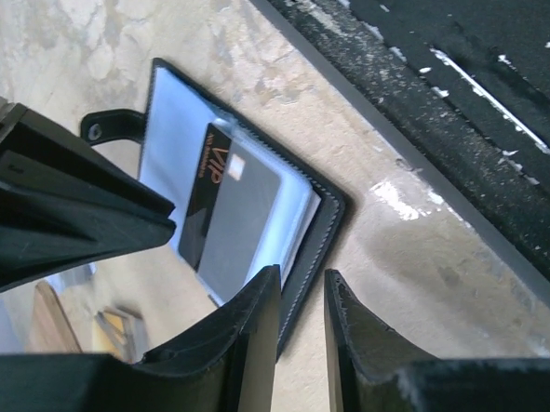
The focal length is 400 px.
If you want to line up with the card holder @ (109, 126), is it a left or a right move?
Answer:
Left
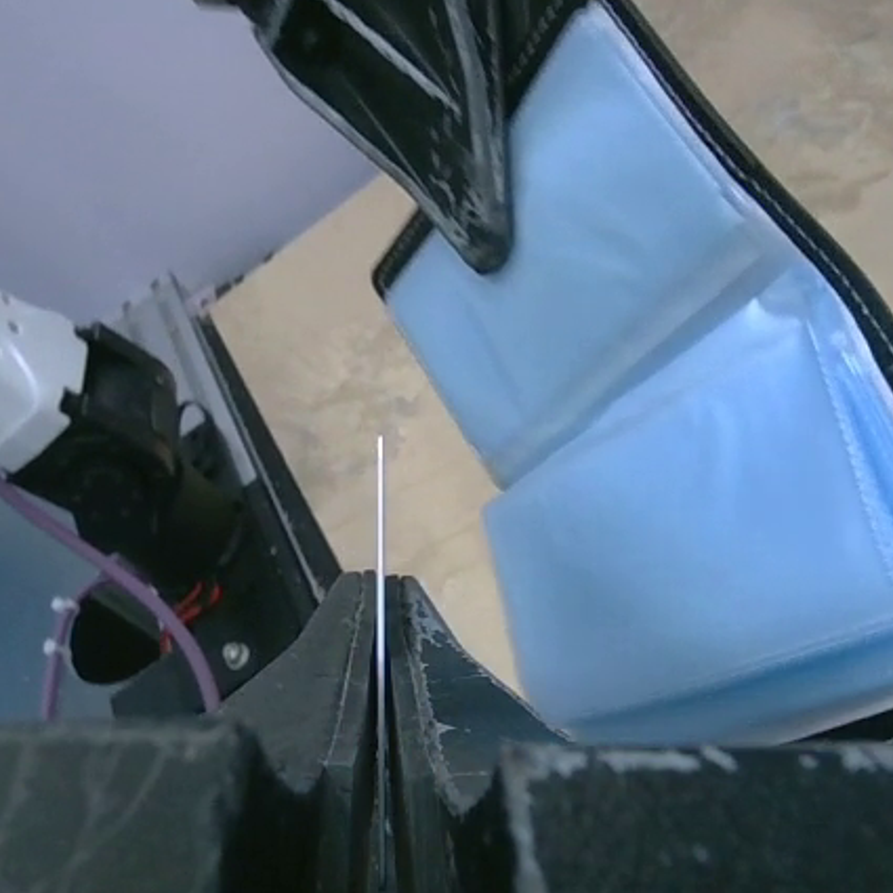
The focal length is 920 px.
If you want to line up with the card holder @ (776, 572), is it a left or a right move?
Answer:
Right
